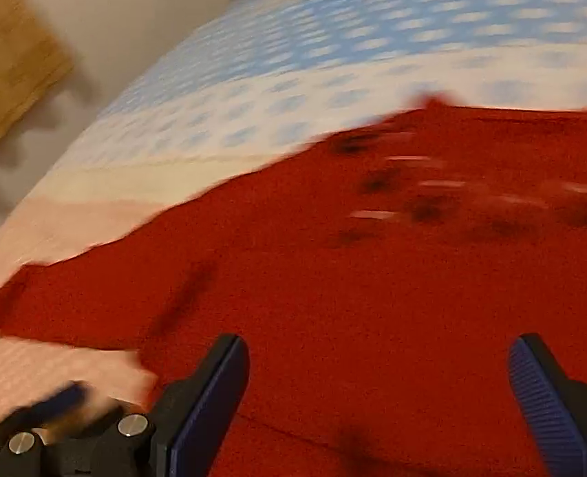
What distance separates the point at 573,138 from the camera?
0.222m

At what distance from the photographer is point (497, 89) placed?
0.969 feet

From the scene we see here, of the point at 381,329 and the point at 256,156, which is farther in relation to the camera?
the point at 256,156

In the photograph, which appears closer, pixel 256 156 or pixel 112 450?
pixel 112 450

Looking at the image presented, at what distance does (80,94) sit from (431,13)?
1619 millimetres

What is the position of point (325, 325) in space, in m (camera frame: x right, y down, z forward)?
(0.016, 0.045, 0.219)

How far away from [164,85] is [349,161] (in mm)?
633

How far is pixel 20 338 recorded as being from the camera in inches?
16.38

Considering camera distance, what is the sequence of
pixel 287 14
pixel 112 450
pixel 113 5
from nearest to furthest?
pixel 112 450 → pixel 287 14 → pixel 113 5

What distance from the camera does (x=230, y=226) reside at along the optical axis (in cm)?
32.5

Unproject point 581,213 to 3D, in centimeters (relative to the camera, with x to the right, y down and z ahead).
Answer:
(15.1, -1.2, 18.5)

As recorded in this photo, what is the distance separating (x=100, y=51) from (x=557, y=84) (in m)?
1.876

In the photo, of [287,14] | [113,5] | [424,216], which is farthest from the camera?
[113,5]

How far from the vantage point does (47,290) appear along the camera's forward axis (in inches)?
17.12

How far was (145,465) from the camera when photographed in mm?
73

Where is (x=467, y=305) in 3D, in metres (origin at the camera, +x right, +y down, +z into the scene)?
(0.081, 0.032, 0.186)

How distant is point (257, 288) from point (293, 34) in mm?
515

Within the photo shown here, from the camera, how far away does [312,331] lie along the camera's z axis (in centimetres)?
22.0

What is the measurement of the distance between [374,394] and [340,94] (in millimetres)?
307

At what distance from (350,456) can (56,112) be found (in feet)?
5.970

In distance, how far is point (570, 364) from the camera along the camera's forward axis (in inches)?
5.59

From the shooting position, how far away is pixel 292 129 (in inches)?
15.55

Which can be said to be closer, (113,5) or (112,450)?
(112,450)
